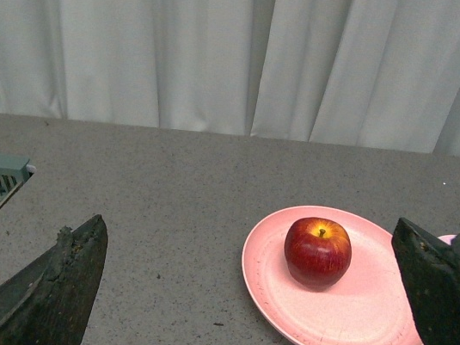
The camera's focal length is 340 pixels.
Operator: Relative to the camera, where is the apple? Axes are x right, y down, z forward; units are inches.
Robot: (4.5, 3.5, 15.1)
